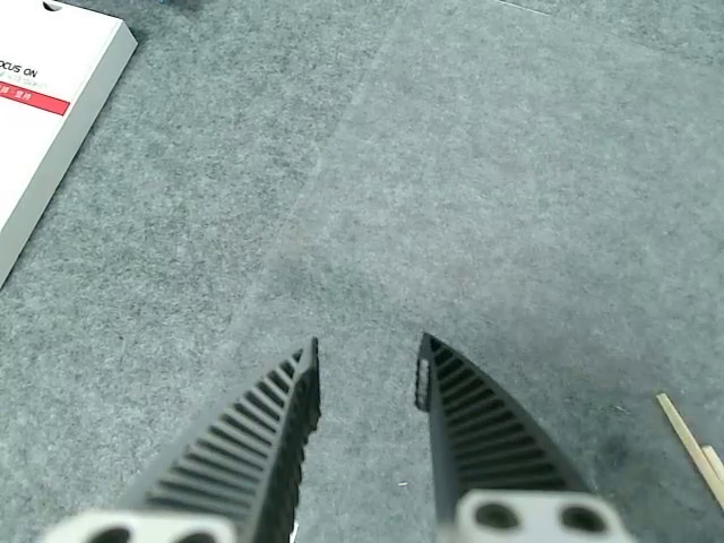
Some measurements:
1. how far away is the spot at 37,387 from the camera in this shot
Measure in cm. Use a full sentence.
The z-distance from the camera to the spot at 37,387 is 27.7 centimeters.
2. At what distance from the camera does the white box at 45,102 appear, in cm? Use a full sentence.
In camera coordinates, the white box at 45,102 has a depth of 30.2 centimeters.
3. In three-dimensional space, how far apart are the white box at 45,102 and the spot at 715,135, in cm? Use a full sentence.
A string stretched from the white box at 45,102 to the spot at 715,135 would measure 39.3 centimeters.
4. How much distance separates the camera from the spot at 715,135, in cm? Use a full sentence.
The camera's distance to the spot at 715,135 comes out to 29.7 centimeters.
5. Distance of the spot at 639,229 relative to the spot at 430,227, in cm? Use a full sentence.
The 3D distance between the spot at 430,227 and the spot at 639,229 comes to 11.5 centimeters.
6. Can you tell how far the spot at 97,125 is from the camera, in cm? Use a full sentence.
Seen from the camera, the spot at 97,125 lies at a depth of 31.9 centimeters.
